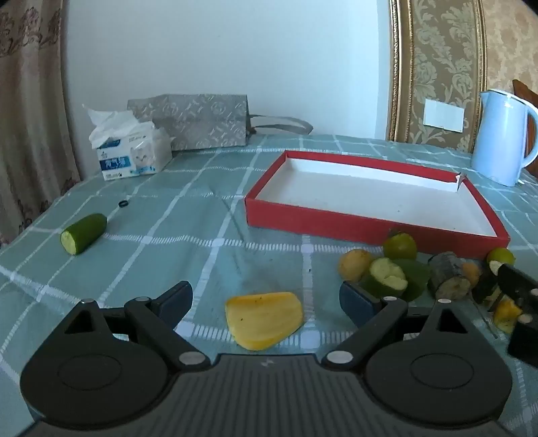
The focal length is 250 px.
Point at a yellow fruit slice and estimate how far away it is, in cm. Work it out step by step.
Pixel: (260, 320)
Opposite edges: (227, 325), (303, 316)
Size in pixels = sqrt((303 - 227)^2 + (325 - 316)^2) = 77 px
Physical size: about 5.0 cm
Depth = focal length * physical size / size in pixels = 250 * 5.0 / 77 = 16.2 cm
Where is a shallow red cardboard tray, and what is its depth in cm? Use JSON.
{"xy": [312, 193], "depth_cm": 34.6}
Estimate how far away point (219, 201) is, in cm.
33.4
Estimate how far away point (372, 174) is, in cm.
38.8
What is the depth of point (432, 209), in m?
0.304
